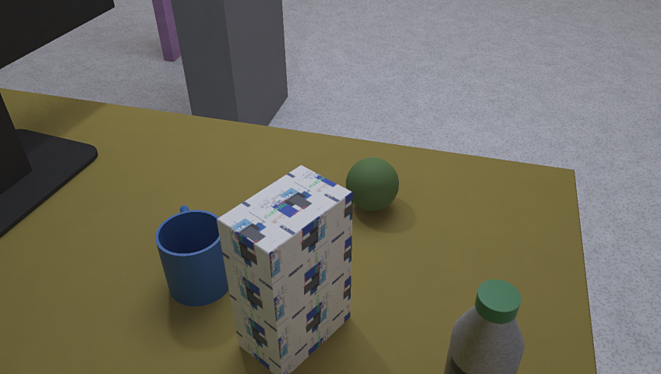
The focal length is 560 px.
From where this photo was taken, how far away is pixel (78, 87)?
about 231.4 centimeters
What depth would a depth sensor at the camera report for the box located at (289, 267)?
about 45.0 centimeters
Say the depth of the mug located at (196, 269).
about 56.1 centimeters
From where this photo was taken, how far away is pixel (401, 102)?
about 219.6 centimeters
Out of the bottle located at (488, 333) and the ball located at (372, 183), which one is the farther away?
the ball
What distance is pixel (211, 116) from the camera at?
about 180.5 centimeters
